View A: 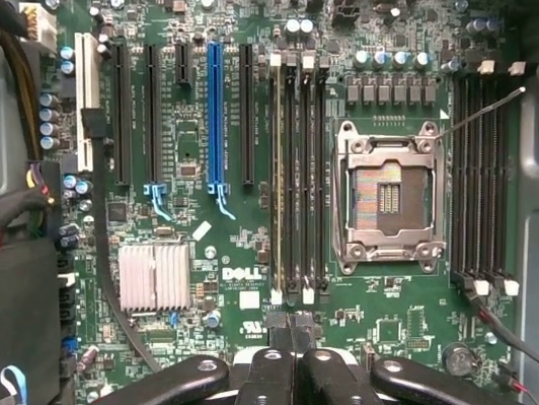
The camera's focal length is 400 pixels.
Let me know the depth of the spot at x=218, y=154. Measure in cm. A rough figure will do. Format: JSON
{"result_cm": 26}
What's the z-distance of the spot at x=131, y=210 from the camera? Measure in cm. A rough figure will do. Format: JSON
{"result_cm": 27}
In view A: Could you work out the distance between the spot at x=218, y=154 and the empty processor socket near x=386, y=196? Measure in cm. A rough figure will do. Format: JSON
{"result_cm": 12}
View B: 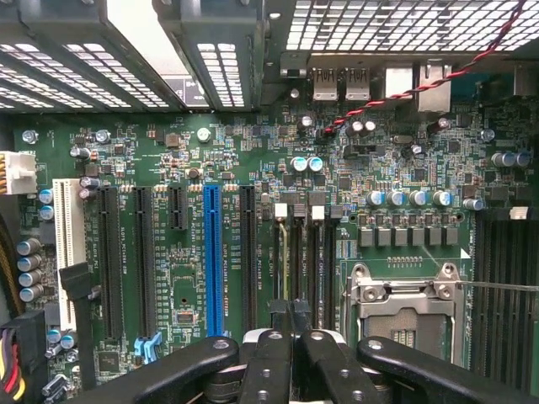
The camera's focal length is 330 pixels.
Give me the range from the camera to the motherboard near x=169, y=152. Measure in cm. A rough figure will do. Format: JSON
{"result_cm": 20}
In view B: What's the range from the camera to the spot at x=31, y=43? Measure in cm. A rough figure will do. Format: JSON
{"result_cm": 10}
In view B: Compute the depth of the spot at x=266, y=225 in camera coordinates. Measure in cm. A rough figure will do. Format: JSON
{"result_cm": 20}
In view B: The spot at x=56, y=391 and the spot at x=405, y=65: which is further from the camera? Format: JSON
{"result": "spot at x=56, y=391"}
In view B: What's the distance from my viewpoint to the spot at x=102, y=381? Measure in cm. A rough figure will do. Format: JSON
{"result_cm": 20}
